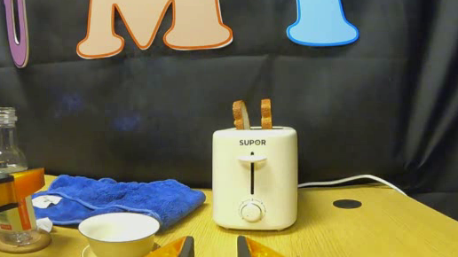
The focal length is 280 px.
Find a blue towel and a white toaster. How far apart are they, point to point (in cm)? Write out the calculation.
Blue towel: at (161, 199), depth ≈ 43.6 cm
White toaster: at (251, 152), depth ≈ 38.5 cm
Difference across the image ≈ 17.0 cm
Depth difference = 43.6 - 38.5 = 5.1 cm
Total distance = √(difference across the image² + depth difference²) = √(17.0² + 5.1²) = 17.7 cm
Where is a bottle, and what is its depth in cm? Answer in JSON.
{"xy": [3, 159], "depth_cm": 27.1}
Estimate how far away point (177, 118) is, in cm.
63.8
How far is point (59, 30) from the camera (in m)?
0.633
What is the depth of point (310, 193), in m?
0.580
